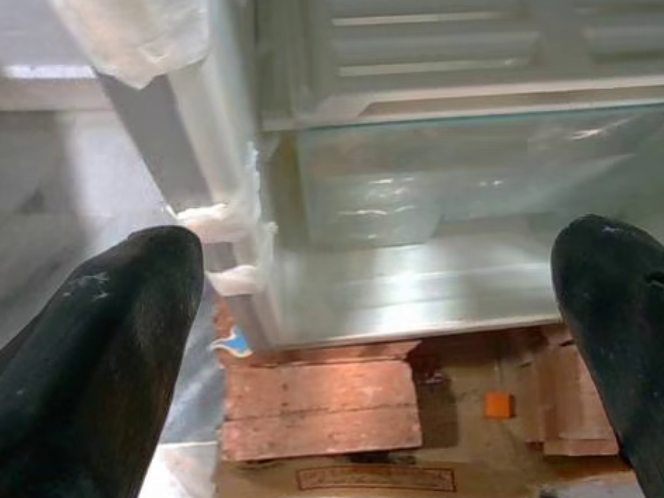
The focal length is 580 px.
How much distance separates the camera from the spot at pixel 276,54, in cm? The spot at pixel 276,54 sits about 32.1 centimeters away.
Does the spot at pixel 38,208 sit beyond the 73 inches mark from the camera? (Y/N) N
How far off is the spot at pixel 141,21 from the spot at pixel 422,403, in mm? They're about 654 millimeters apart.
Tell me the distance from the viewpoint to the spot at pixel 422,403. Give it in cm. That's 71.7 centimeters.
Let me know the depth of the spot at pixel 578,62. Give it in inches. The camera is 12.6 inches from the spot at pixel 578,62.
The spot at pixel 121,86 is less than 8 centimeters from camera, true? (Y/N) N
